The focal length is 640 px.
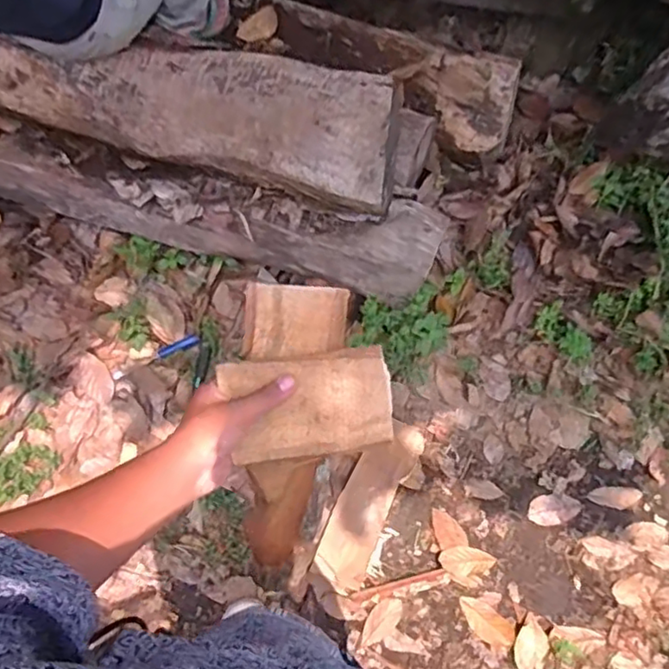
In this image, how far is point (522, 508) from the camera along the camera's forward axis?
1.434m

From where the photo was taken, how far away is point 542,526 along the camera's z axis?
4.678 ft

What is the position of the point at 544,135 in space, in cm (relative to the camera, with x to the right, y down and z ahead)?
(55.3, -50.8, 178.4)

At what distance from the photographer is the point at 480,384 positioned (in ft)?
5.063

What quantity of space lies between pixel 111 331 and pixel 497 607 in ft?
3.655

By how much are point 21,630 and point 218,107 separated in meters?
1.195

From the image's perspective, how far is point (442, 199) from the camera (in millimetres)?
1643

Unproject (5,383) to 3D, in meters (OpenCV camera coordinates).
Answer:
(-0.796, 0.128, 1.515)

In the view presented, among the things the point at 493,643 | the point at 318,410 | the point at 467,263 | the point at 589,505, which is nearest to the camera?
the point at 318,410

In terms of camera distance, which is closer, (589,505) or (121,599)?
(121,599)

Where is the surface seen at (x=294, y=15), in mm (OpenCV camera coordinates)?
(-99, -754, 1654)

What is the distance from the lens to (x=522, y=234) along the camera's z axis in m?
1.622

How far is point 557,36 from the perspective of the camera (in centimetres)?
181.9

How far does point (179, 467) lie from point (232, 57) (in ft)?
3.437

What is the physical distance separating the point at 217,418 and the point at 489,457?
106.4 cm

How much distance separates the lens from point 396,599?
1343 millimetres

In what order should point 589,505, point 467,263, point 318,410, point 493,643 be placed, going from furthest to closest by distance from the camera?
point 467,263 → point 589,505 → point 493,643 → point 318,410

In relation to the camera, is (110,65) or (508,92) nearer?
(110,65)

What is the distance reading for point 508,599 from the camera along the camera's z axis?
135.7cm

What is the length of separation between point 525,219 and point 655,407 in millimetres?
547

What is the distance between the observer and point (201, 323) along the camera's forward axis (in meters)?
1.571

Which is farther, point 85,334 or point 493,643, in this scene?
point 85,334

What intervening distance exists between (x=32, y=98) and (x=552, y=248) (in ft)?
4.066
